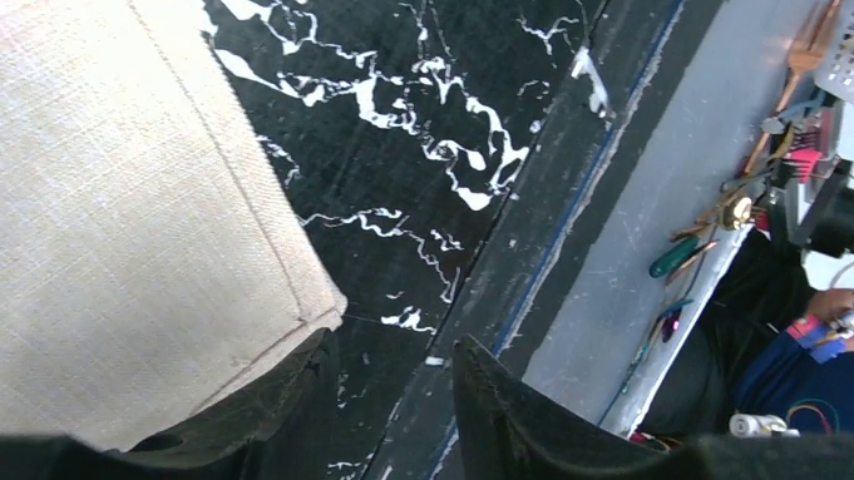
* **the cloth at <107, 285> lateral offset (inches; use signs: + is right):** -3
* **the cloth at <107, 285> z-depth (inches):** 5
